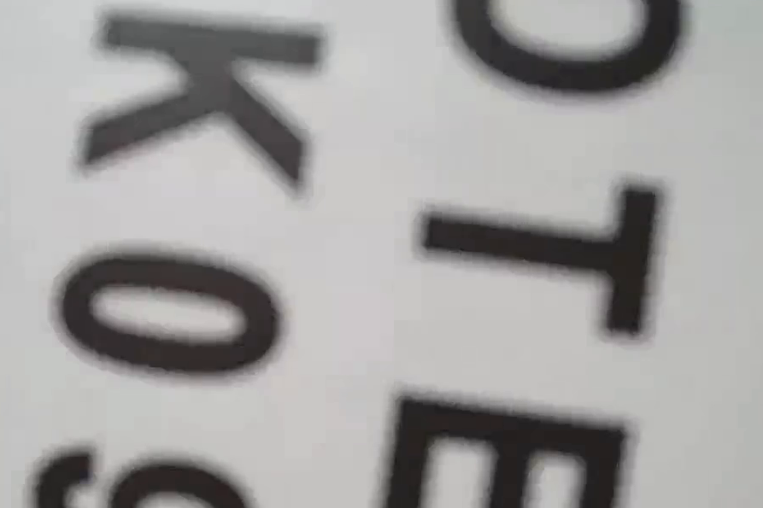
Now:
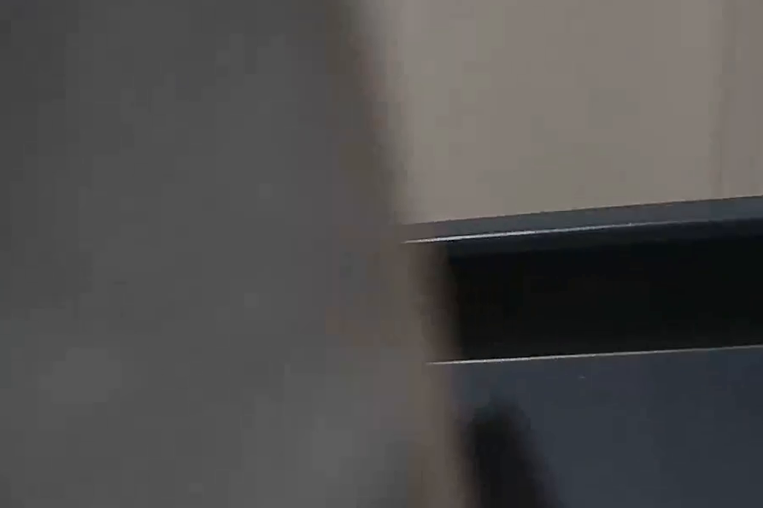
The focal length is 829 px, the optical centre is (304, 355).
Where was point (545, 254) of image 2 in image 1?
hidden
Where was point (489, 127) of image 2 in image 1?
hidden
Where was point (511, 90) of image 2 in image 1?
hidden
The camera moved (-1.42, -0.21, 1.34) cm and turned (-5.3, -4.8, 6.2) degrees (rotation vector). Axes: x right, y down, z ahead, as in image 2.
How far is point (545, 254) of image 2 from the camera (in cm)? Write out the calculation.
In image 1: hidden, so can't triangulate
Depth by eye ≈ 24.8 cm
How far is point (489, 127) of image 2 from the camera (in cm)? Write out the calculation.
In image 1: hidden, so can't triangulate
Depth by eye ≈ 136.9 cm
